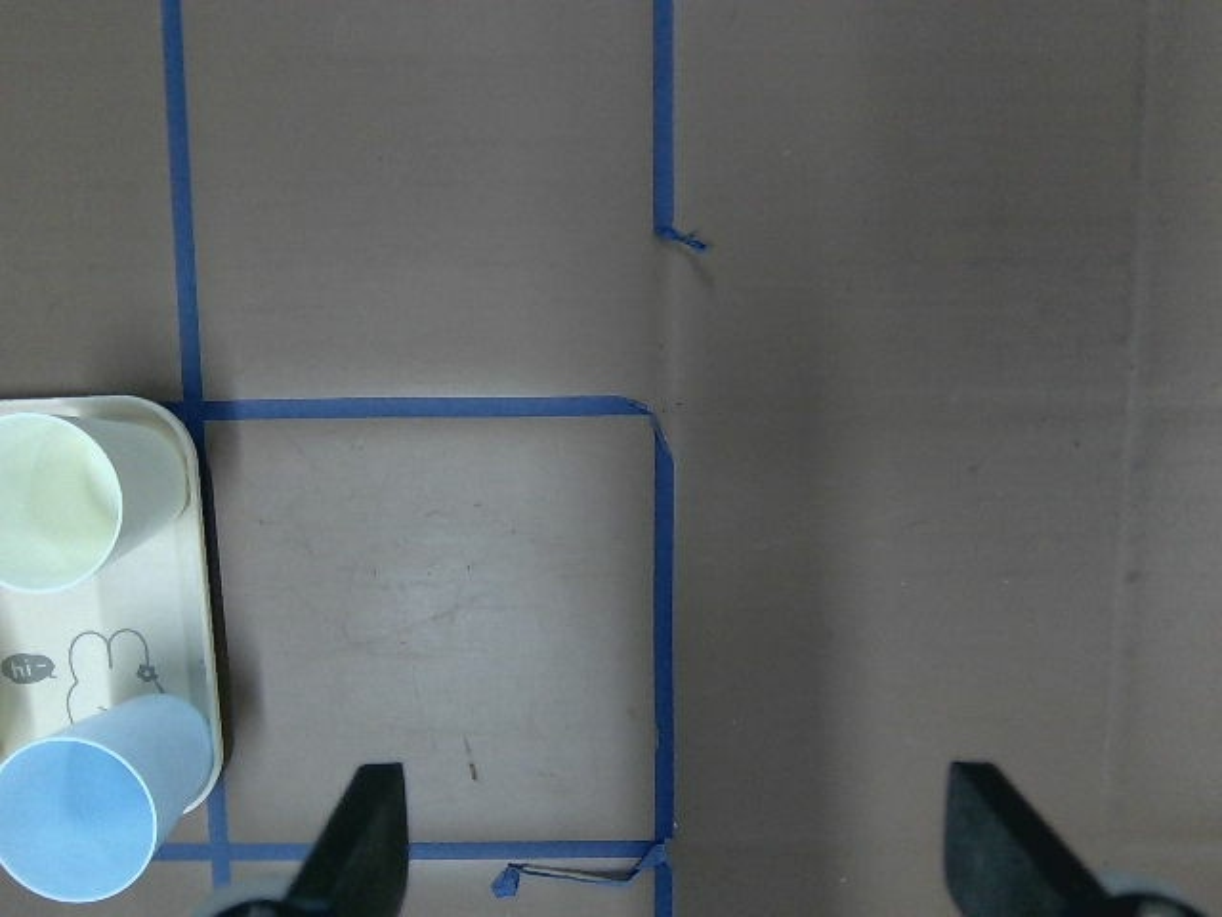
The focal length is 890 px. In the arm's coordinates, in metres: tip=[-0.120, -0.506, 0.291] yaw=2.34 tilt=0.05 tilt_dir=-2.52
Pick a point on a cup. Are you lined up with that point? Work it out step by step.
Cup: at (96, 793)
Going straight down, the gripper lands at: (640, 537)
Gap right in the image ≈ -0.279 m
Gap up in the image ≈ -0.124 m
Image right, in the arm's axes = (cos(yaw), sin(yaw)) = (cos(2.34), sin(2.34)) = (-0.696, 0.718)
Image up, in the arm's axes = (-sin(yaw), cos(yaw)) = (-0.718, -0.696)
Move = gap right * image right + gap up * image up = -0.279 * (-0.696, 0.718) + (-0.124) * (-0.718, -0.696) = (0.283, -0.114) m
Target = tip + move = (-0.120, -0.506) + (0.283, -0.114) = (0.163, -0.620) m
Distance to move = sqrt(0.283^2 + (-0.114)^2) = 0.305 m
Lined up (within 0.02 m)? 0.305 >= 0.02, so no
